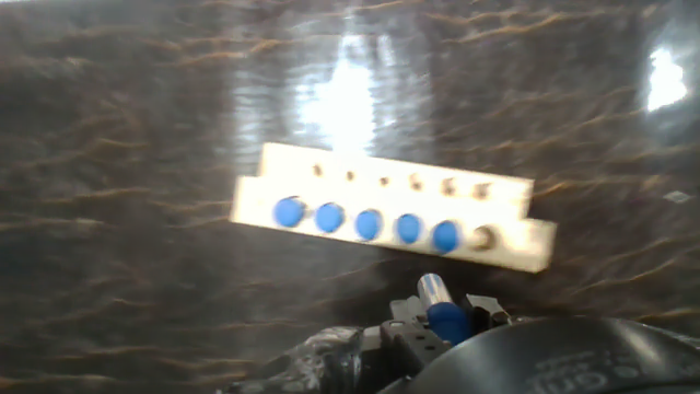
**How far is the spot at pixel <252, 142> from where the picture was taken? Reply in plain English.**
Relative to the camera, the spot at pixel <252, 142> sits at a depth of 17.7 in.

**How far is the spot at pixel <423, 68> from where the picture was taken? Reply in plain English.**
Relative to the camera, the spot at pixel <423, 68> sits at a depth of 17.5 in.

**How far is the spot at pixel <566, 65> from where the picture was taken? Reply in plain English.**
Relative to the camera, the spot at pixel <566, 65> sits at a depth of 17.5 in.

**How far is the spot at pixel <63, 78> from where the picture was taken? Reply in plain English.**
Relative to the camera, the spot at pixel <63, 78> sits at a depth of 17.6 in.

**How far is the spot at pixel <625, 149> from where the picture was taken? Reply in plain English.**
Relative to the camera, the spot at pixel <625, 149> sits at a depth of 17.7 in.

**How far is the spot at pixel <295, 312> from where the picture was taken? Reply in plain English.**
Relative to the camera, the spot at pixel <295, 312> sits at a depth of 18.0 in.

